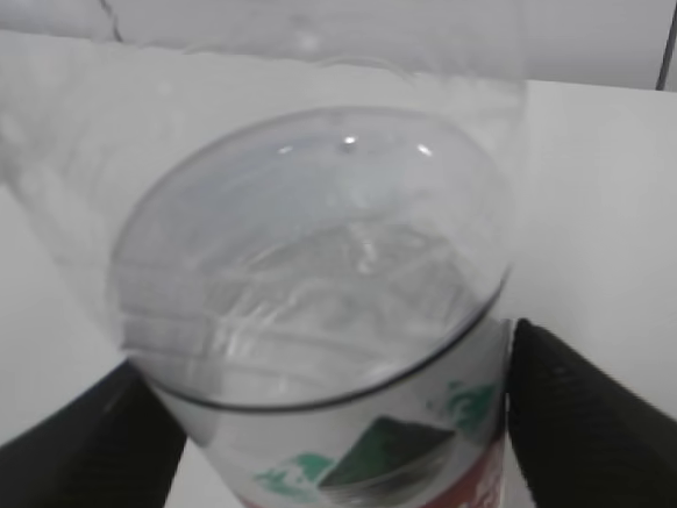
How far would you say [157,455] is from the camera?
98mm

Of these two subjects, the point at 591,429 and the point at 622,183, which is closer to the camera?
the point at 591,429

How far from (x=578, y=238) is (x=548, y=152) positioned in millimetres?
63

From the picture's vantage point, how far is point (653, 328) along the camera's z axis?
0.209 m

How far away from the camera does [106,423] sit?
8.4 centimetres

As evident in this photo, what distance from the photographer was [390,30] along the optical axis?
362 millimetres

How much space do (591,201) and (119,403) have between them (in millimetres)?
232

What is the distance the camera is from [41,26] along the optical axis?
53.5 cm

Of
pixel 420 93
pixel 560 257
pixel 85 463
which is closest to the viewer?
pixel 85 463

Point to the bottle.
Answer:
[318, 286]

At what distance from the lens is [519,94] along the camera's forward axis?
0.329m

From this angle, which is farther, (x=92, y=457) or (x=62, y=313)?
(x=62, y=313)

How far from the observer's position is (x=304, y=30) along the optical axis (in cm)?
39.1

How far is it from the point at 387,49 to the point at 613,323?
23.4 cm

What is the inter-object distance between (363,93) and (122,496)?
310mm

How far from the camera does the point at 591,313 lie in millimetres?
218

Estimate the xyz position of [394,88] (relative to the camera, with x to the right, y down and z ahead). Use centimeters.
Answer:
(3.6, -10.4, 35.7)

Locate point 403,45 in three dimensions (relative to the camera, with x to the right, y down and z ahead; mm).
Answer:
(41, -134, 363)
